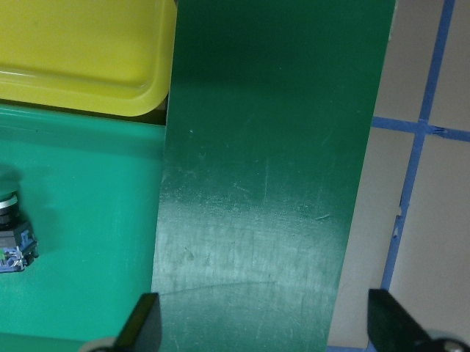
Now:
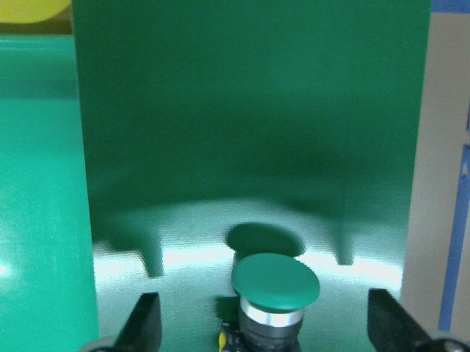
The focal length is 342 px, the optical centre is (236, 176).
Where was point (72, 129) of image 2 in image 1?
[136, 176]
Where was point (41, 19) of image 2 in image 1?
[133, 115]
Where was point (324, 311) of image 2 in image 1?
[287, 312]
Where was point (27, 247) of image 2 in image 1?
[94, 250]
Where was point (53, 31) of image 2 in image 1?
[137, 119]
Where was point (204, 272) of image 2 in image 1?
[218, 281]
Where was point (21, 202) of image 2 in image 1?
[95, 220]
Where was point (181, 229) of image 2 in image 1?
[207, 255]
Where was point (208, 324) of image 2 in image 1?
[216, 313]
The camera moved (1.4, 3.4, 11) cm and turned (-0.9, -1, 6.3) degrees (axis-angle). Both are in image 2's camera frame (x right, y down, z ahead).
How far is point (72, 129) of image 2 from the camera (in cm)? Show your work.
In image 1: (136, 176)
Lens distortion: small
Without the rotation = (136, 176) rotated by (0.9, 1, -6.3) degrees = (143, 181)
Disparity in x = 143 - 72 = 71 px
Pixels from centre = 143 - 236 = -93 px
Depth = (focal length × move right - pixels from centre × move ahead) / disparity = (342 × 1.4 - (-93) × 11) / 71 = (478.8 - (-1023)) / 71 = 1501.8 / 71 = 21.2 cm
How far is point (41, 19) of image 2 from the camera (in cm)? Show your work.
In image 1: (133, 115)
Lens distortion: small
Without the rotation = (133, 115) rotated by (0.9, 1, -6.3) degrees = (133, 121)
Disparity in y = 121 - 19 = 102 px
Pixels from centre = 121 - 176 = -55 px
Depth = (focal length × move down - pixels from centre × move ahead) / disparity = (342 × 3.4 - (-55) × 11) / 102 = (1162.8 - (-605)) / 102 = 1767.8 / 102 = 17.3 cm
